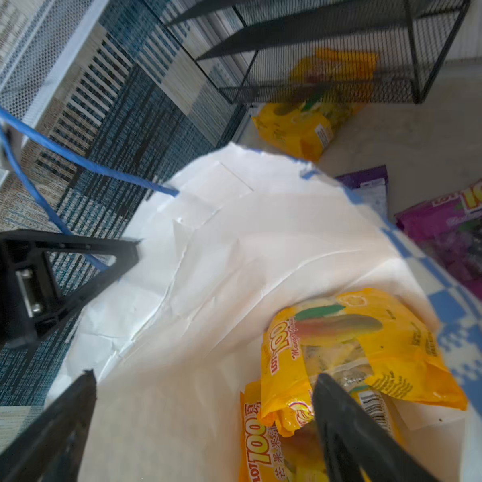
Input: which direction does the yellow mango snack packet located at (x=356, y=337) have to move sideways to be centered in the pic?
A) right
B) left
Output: B
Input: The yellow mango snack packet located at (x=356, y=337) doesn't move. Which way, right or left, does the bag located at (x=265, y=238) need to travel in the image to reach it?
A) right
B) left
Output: A
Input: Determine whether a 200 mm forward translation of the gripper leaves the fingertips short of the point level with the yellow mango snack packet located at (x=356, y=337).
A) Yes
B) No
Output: B
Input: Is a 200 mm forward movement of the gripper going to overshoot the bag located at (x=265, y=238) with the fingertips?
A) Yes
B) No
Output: A
